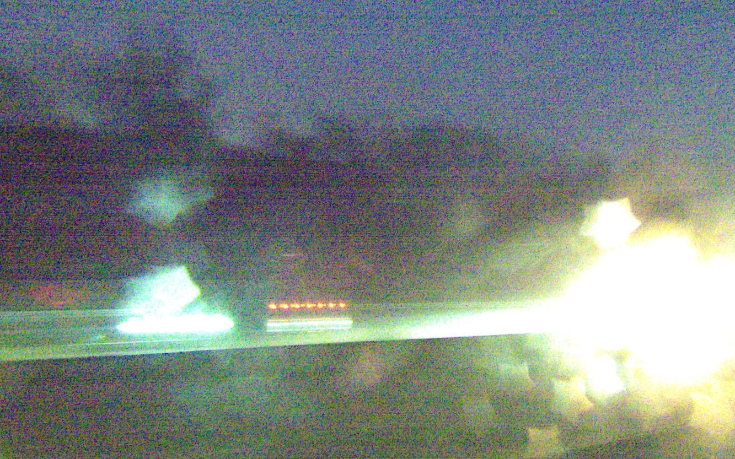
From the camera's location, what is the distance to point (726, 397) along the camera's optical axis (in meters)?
5.33

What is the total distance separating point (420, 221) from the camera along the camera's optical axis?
140 feet

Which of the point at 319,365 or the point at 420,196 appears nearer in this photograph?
the point at 319,365

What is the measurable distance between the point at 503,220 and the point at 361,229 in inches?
563

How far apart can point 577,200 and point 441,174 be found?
1710cm

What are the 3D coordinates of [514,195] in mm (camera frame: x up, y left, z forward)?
(3019, -13610, 49384)

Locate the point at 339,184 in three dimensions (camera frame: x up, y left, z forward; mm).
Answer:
(3531, 2163, 45743)

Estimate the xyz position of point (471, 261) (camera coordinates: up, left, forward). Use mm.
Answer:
(-2334, -7923, 40573)

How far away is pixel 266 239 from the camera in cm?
3221

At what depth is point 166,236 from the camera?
30.1 meters

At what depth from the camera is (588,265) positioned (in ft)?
152

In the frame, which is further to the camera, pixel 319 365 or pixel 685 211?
pixel 685 211

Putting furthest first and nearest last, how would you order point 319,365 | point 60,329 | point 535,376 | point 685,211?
point 685,211 > point 60,329 > point 535,376 > point 319,365

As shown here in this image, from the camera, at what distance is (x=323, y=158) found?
1784 inches

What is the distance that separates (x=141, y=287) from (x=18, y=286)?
4.50 meters

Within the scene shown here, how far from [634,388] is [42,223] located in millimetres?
29219

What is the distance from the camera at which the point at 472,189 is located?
50.8 metres

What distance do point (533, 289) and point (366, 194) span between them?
592 inches

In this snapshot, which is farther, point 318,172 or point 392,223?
point 318,172

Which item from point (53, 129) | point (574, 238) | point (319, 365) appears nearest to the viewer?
point (319, 365)

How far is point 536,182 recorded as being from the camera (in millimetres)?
54506

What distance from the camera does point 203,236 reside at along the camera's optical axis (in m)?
30.3

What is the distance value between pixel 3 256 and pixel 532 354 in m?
27.9
